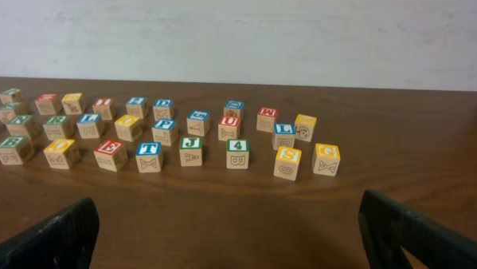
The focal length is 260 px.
Query: A puck slides from the small wooden cube at [326, 156] horizontally toward the left border of the image. Will it go over the image's central vertical line?
Result: yes
Query: Holding the small wooden cube at [326, 156] still, which way must the gripper be shifted, right or left as the camera sees it, to end up at the small wooden cube at [326, 156]?
Result: right
